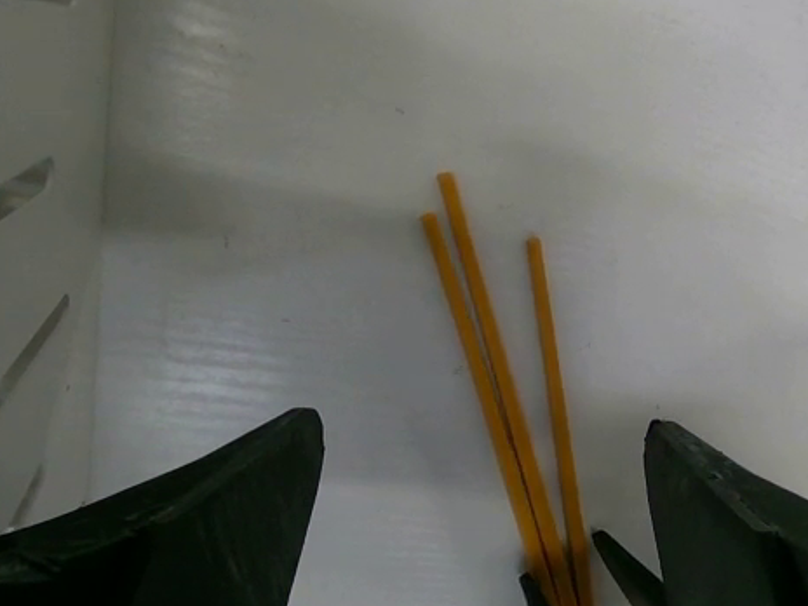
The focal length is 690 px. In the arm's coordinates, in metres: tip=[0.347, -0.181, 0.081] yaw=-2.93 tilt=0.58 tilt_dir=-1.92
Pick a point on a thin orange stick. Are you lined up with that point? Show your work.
Thin orange stick: at (500, 368)
Spot straight below the gripper: (414, 325)
Error right in the image ≈ 0.028 m
Error up in the image ≈ -0.018 m
Image right, in the arm's axes = (cos(yaw), sin(yaw)) = (cos(-2.93), sin(-2.93)) = (-0.978, -0.210)
Image up, in the arm's axes = (-sin(yaw), cos(yaw)) = (0.210, -0.978)
Move = error right × image right + error up × image up = 0.028 × (-0.978, -0.210) + (-0.018) × (0.210, -0.978) = (-0.031, 0.012) m
Target = tip + move = (0.347, -0.181) + (-0.031, 0.012) = (0.316, -0.169) m
Distance to move = √((-0.031)² + 0.012²) = 0.033 m
Lined up (within 0.02 m)? 0.033 ≥ 0.02, so no
